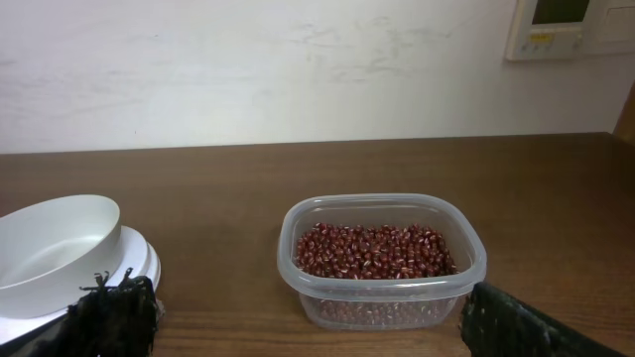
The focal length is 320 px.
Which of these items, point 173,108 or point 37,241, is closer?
point 37,241

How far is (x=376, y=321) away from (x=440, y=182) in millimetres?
281

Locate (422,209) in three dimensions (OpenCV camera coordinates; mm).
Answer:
(104, 31, 311)

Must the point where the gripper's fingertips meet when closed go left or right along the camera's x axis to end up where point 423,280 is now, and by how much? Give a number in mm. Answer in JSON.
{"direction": "right", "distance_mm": 75}

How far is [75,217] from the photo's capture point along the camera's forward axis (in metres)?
0.318

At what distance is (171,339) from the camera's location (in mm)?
273

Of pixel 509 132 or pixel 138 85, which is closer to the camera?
pixel 138 85

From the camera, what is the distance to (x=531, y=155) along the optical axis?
0.541 m

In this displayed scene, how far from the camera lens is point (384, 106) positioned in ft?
1.958

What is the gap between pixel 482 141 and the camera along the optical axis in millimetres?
599

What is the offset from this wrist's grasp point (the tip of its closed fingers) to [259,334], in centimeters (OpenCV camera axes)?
(-4.7, 9.9, 17.9)

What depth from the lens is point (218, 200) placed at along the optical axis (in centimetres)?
46.1

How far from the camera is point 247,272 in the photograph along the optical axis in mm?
336

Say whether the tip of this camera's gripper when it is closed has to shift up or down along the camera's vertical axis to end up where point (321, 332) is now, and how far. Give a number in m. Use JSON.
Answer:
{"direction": "down", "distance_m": 0.096}

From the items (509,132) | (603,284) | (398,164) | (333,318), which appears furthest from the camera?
(509,132)

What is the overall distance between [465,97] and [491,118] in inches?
2.76

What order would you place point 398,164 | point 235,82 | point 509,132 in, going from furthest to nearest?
point 509,132 > point 235,82 > point 398,164

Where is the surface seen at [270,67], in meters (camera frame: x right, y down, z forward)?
(-0.078, -0.193, 0.565)

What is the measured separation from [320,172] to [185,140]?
293 mm

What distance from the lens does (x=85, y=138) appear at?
630 millimetres

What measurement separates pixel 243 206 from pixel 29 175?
42.0 cm

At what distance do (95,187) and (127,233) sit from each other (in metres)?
0.238

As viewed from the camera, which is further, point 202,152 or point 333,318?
point 202,152

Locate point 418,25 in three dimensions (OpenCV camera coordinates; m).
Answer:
(0.171, -0.252, 0.529)

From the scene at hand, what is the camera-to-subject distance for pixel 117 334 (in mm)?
77

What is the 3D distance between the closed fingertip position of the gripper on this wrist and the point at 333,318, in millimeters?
181

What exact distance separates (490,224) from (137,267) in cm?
38.9
